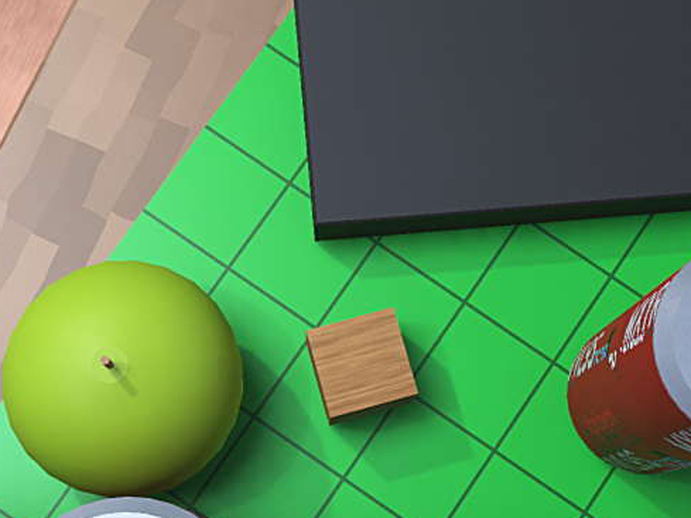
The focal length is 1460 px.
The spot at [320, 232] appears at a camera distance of 491 millimeters.
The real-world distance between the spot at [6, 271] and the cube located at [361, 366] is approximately 129 millimeters.
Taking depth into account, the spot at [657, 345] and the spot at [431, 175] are 136 millimeters apart.
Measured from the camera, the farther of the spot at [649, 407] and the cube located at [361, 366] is the cube located at [361, 366].
